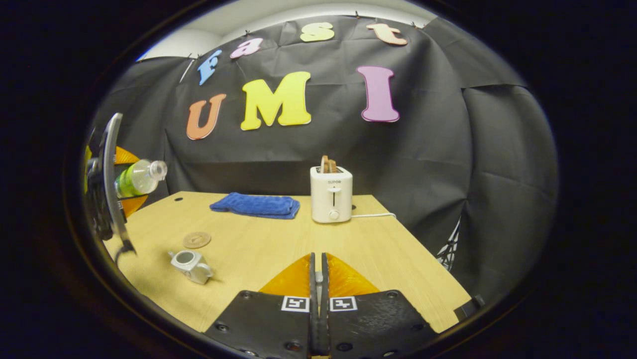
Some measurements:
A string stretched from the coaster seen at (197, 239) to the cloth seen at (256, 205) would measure 0.29 metres.
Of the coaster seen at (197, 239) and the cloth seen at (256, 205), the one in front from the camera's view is the coaster.
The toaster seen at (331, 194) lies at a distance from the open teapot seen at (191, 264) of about 0.39 metres.
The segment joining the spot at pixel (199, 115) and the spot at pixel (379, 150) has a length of 1.03 metres.
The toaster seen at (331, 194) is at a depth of 0.46 metres.
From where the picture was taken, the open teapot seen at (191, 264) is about 0.19 metres away.
